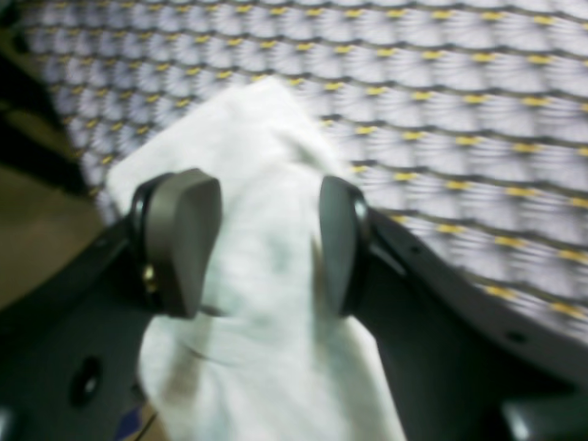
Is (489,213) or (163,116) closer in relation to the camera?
(489,213)

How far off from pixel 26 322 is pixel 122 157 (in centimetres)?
22.7

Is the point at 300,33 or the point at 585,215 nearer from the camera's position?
the point at 585,215

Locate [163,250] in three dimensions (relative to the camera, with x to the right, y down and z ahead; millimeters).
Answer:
(-32, 7, 79)

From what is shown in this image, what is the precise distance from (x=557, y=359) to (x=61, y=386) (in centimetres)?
8.0

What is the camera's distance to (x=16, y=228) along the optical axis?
4.209ft

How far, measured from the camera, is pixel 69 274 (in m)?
0.07

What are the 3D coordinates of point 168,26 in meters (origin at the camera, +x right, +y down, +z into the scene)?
(-0.102, -0.158, 0.263)

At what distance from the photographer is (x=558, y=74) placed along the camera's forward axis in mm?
199

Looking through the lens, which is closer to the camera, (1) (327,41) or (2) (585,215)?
(2) (585,215)

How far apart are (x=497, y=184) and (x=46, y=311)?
21.2 cm

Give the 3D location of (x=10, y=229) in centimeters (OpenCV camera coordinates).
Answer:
(-119.3, 4.0, 129.0)

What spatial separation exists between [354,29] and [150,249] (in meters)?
0.21

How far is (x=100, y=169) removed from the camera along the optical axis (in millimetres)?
254

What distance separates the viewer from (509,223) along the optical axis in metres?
0.19

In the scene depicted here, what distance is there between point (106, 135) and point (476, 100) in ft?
0.86

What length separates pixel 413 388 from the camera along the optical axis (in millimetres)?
75

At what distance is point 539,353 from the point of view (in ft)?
0.17

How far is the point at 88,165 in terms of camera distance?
0.26 m

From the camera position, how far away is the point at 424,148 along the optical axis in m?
0.21
